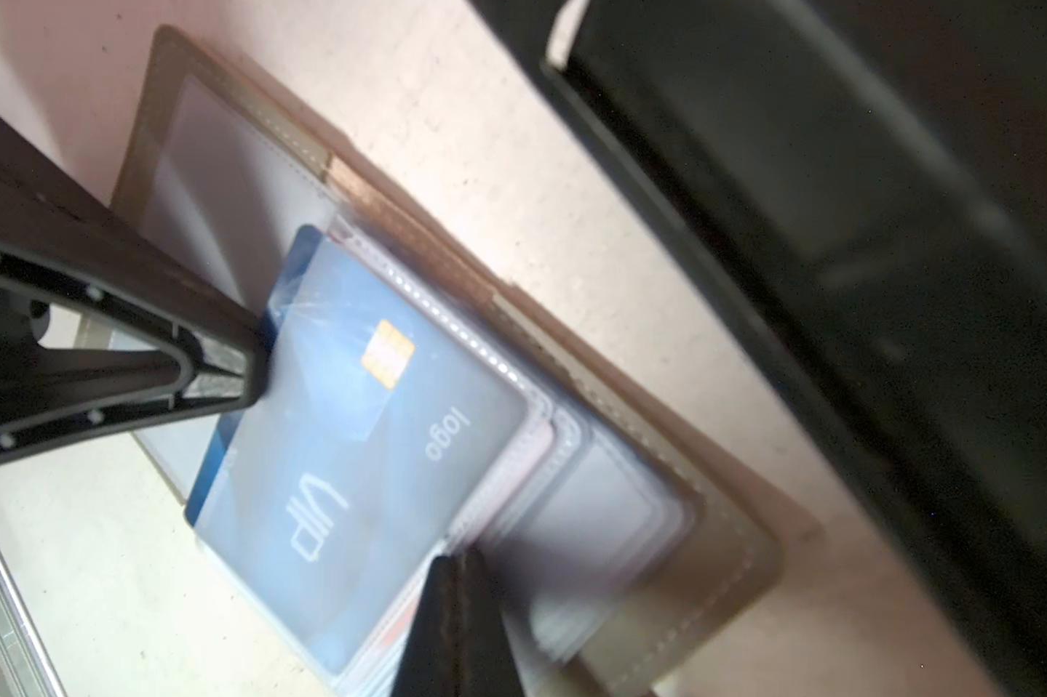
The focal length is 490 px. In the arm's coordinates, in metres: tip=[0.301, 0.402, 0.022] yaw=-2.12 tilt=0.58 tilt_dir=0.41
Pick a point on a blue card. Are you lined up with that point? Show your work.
Blue card: pixel (363, 456)
Going straight down, the gripper lands at: (476, 555)
Gap right in the image ≈ -0.020 m
Gap up in the image ≈ 0.021 m
Image right, in the arm's axes = (cos(yaw), sin(yaw)) = (cos(-2.12), sin(-2.12)) = (-0.522, -0.853)
Image up, in the arm's axes = (-sin(yaw), cos(yaw)) = (0.853, -0.522)
Move = gap right * image right + gap up * image up = -0.020 * (-0.522, -0.853) + 0.021 * (0.853, -0.522) = (0.028, 0.006) m
Goal = tip + move = (0.301, 0.402) + (0.028, 0.006) = (0.329, 0.408) m
Distance to move = sqrt(0.028^2 + 0.006^2) = 0.029 m
Lined up (within 0.02 m)? 0.029 >= 0.02, so no
